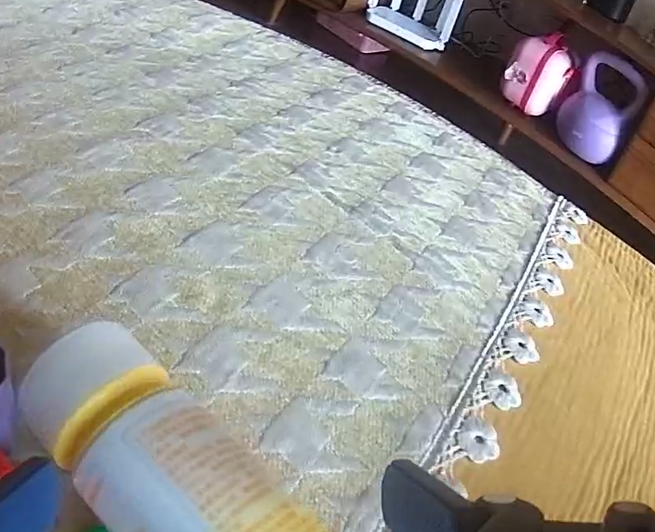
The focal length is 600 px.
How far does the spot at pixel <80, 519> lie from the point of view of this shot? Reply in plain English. Depth: 16.5 cm.
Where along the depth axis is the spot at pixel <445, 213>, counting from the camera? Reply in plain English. About 36.3 cm.
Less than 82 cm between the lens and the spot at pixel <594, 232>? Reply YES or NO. YES
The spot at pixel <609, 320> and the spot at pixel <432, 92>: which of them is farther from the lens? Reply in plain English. The spot at pixel <432, 92> sits farther back.
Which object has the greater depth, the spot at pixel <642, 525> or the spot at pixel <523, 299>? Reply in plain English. The spot at pixel <523, 299> is further away.
